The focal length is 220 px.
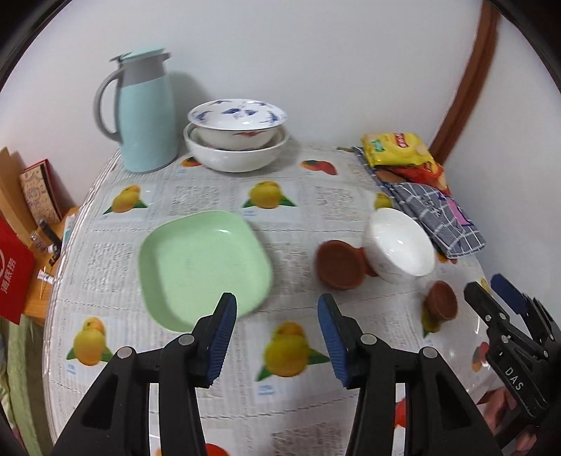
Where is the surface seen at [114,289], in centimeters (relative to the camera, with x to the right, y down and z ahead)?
(-20.8, 5.8, 21.5)

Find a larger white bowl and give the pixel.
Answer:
[236, 155]

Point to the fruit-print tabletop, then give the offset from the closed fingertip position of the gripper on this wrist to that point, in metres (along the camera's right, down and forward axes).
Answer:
(281, 210), offset (0.007, -0.088, 0.209)

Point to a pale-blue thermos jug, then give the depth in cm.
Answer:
[146,115], 26.9 cm

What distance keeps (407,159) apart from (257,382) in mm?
544

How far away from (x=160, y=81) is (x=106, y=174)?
0.223 metres

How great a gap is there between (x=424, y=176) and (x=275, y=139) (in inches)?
15.85

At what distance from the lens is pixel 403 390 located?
0.197 meters

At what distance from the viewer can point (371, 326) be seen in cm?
25.2

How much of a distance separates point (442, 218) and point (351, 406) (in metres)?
0.438

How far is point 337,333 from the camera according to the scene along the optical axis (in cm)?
8.2

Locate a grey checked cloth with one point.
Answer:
(438, 214)

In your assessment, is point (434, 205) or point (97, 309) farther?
point (434, 205)

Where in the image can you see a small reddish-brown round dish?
(340, 265)

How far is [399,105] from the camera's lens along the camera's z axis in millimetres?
450

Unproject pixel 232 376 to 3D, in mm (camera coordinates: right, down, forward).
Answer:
(-47, 139, 192)

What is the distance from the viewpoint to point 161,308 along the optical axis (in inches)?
7.91

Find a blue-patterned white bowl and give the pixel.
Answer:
(237, 115)

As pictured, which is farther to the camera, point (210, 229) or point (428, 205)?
point (428, 205)

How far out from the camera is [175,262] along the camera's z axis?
243 millimetres

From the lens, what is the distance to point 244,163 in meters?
0.334

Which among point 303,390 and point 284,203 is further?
point 284,203

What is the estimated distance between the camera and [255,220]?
0.317m
